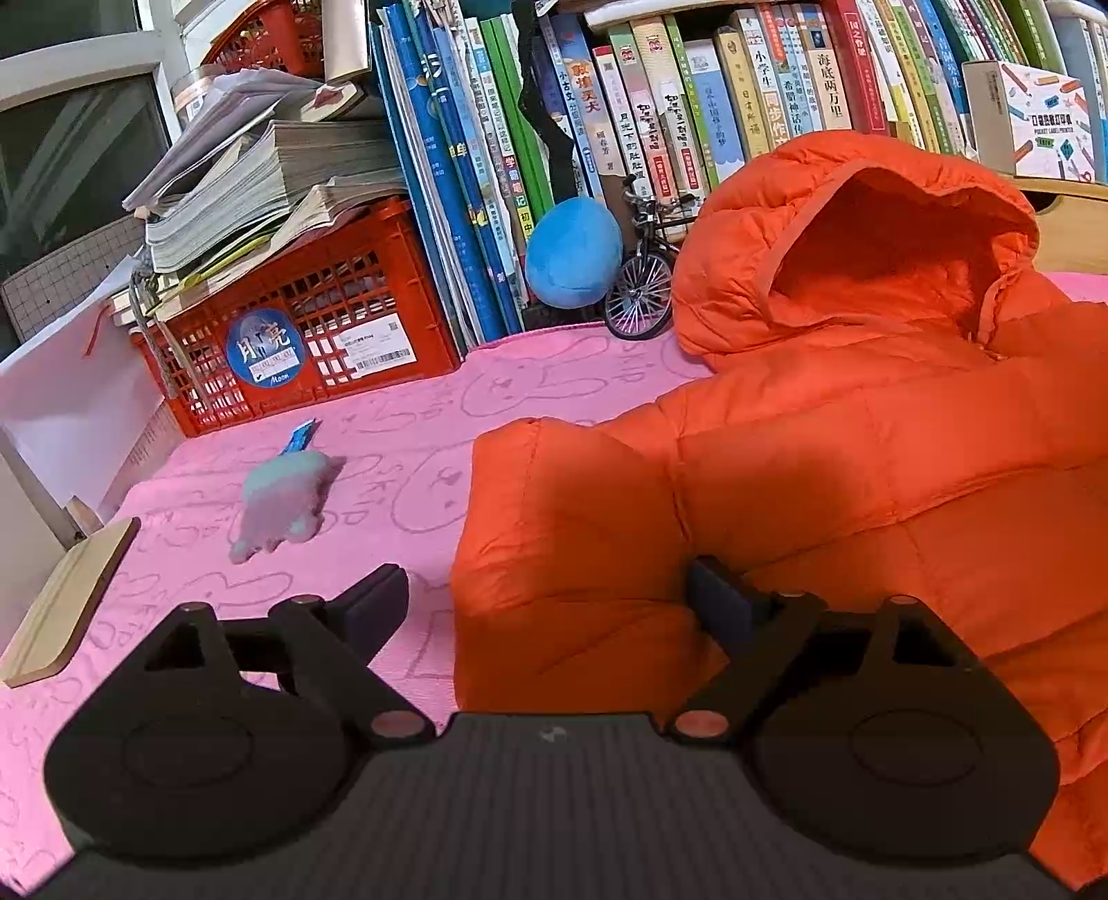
**Which appears later when sweeping across the photo from left to right, the orange puffy jacket seen at column 898, row 423 or the blue ball seen at column 575, row 248?**
the orange puffy jacket

**If the orange puffy jacket seen at column 898, row 423 is towed to the left on screen, is it being pulled toward the blue ball seen at column 575, row 248?**
yes

**If detections are sorted by top-left-origin y in descending order, which comes first, the blue ball seen at column 575, row 248 or the orange puffy jacket seen at column 898, row 423?**
the orange puffy jacket

